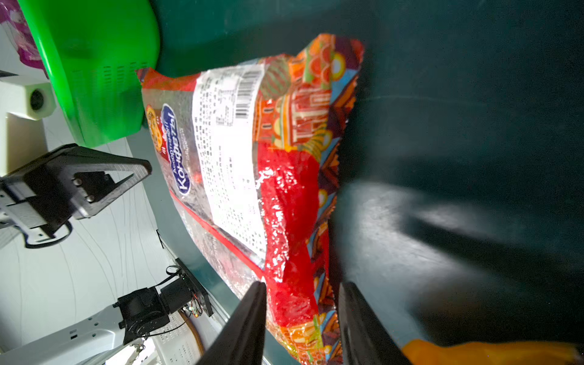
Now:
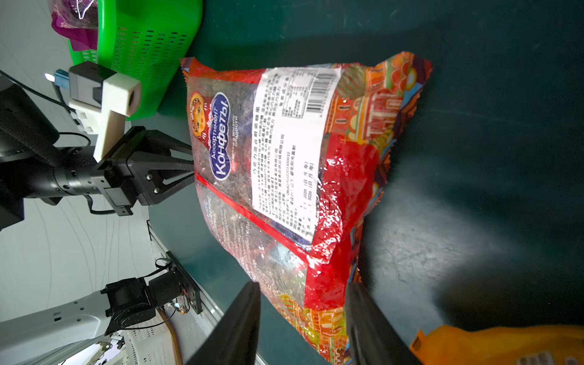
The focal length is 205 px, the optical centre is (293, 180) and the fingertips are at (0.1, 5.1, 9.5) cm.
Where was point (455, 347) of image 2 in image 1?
[430, 362]
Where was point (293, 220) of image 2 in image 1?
[247, 236]
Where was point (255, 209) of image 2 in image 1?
[216, 224]
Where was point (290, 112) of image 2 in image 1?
[222, 120]
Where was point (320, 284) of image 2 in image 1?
[282, 302]
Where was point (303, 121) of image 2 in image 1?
[233, 129]
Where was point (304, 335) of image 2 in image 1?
[285, 347]
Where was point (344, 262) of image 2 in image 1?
[304, 275]
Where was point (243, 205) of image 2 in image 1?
[206, 221]
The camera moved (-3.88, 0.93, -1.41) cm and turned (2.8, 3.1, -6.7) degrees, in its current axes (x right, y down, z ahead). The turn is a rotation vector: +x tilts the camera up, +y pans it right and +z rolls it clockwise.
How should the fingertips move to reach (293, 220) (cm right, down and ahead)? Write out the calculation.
Same point in image 1: (247, 236)
Lens distortion: small
With the camera's turn undone = (247, 236) rotated by (-2.8, -3.1, 6.7) degrees = (227, 241)
Disparity in x = 227 - 293 = -66 px
Pixels from centre = 227 - 293 = -66 px
Depth = (focal length * move right - pixels from centre * move ahead) / disparity = (205 * (-3.88) - (-66) * (-1.41)) / (-66) = (-795.4 - 93.06) / (-66) = -888.46 / (-66) = 13.5 cm
Right of the camera = (x - centre x) * depth / focal length = (293 - 293) * 13.5 / 205 = 0.0 cm
Down from the camera = (y - centre y) * depth / focal length = (220 - 180) * 13.5 / 205 = 2.6 cm
Offset = (right, down, depth) - fingertips = (0.0, 2.6, 13.5) - (0.1, 5.1, 9.5) = (-0.1, -2.5, 4.0) cm
Would the fingertips close on that exact spot? no
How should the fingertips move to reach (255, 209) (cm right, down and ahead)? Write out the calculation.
Same point in image 1: (216, 224)
Lens distortion: small
With the camera's turn undone = (216, 224) rotated by (-2.8, -3.1, 6.7) degrees = (197, 225)
Disparity in x = 197 - 255 = -58 px
Pixels from centre = 197 - 293 = -96 px
Depth = (focal length * move right - pixels from centre * move ahead) / disparity = (205 * (-3.88) - (-96) * (-1.41)) / (-58) = (-795.4 - 135.36) / (-58) = -930.76 / (-58) = 16.0 cm
Right of the camera ~ -3.0 cm
Down from the camera ~ 2.1 cm
Offset = (right, down, depth) - fingertips = (-3.0, 2.1, 16.0) - (0.1, 5.1, 9.5) = (-3.1, -3.0, 6.5) cm
Would the fingertips close on that exact spot? no
